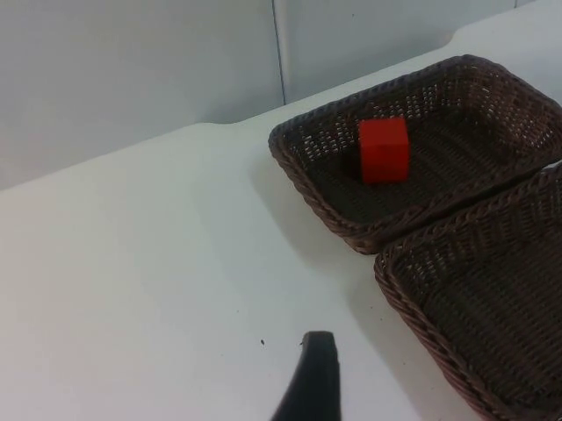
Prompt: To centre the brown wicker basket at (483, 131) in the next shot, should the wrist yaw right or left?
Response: right

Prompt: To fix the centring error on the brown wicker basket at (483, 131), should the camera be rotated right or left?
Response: right

